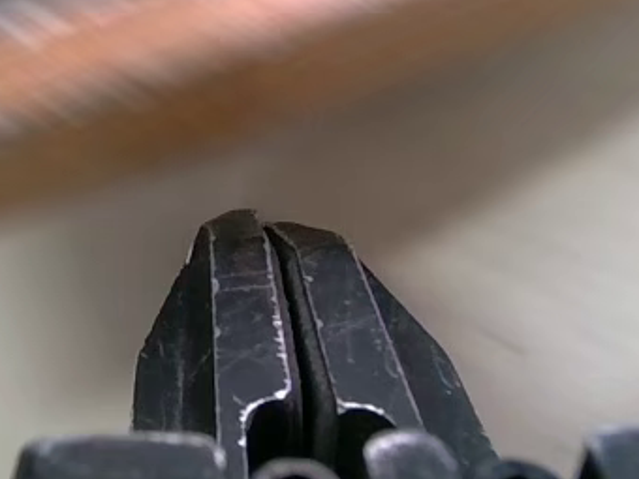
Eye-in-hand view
Operator: How far away does point [453, 372] sit from the point where this was shot?
A. 0.6 in B. 1.3 in C. 0.3 in D. 2.8 in
Robot: D
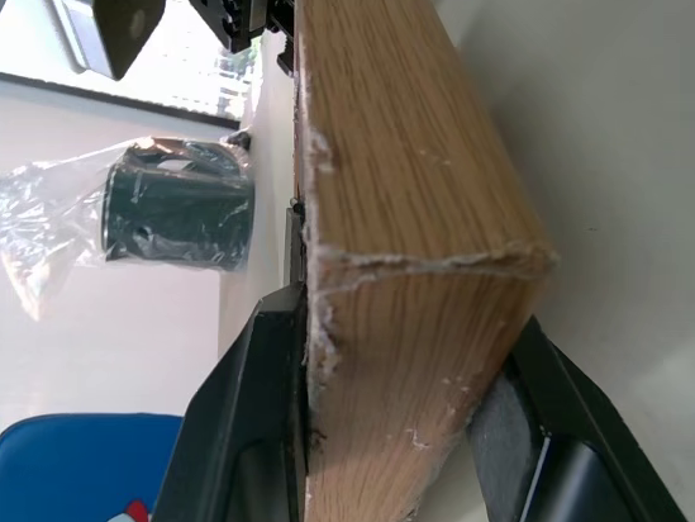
Operator: How far away does point [475, 224] sit from the point where this was shot?
A. 2.4 in B. 4.0 in C. 0.9 in D. 1.5 in
Robot: A
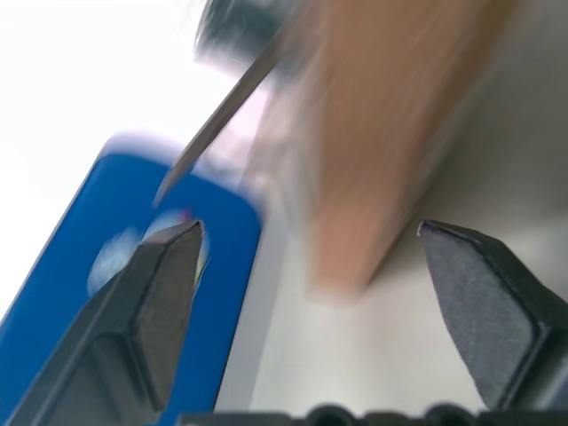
Operator: How far away does point [520, 386] sit from the point where this was shot?
A. 10.1 in B. 19.9 in C. 2.6 in D. 5.1 in
Robot: C
